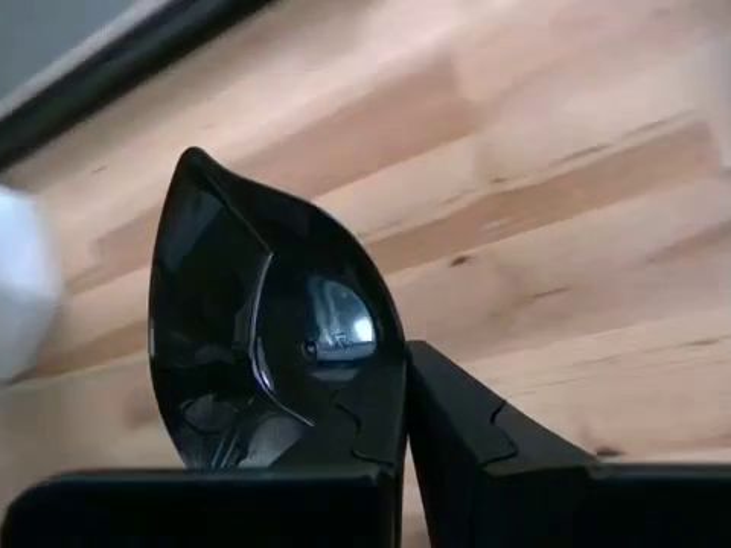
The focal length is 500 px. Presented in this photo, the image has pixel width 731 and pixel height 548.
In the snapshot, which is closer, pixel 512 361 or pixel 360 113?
pixel 512 361

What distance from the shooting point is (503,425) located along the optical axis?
0.07 metres

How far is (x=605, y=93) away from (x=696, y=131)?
33mm

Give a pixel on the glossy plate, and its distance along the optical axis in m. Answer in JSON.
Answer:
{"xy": [255, 343], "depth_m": 0.128}

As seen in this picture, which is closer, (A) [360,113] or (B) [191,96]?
(A) [360,113]

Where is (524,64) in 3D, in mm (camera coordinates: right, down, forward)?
(62, -82, 193)

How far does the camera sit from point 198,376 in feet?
0.45

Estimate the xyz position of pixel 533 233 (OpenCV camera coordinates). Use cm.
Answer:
(6.5, -1.6, 19.2)

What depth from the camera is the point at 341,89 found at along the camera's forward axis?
0.23 metres

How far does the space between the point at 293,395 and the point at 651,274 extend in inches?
5.29

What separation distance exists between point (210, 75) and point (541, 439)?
252mm

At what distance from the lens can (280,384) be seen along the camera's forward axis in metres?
0.12

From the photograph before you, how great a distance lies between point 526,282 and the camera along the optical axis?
193 millimetres

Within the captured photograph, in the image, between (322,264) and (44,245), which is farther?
(44,245)

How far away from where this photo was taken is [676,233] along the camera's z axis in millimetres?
172

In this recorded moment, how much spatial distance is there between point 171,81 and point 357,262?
210 mm

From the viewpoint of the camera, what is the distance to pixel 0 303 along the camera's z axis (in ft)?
0.89

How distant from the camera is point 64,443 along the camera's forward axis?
30.6 centimetres
